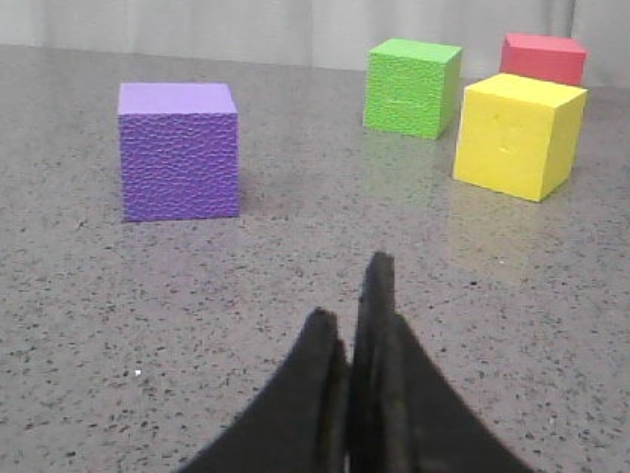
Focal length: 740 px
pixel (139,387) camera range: 27.9 cm
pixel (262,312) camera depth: 32.8 cm
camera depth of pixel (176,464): 24.6 cm
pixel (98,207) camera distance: 41.9 cm
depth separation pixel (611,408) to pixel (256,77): 41.5 cm
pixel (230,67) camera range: 72.7 cm
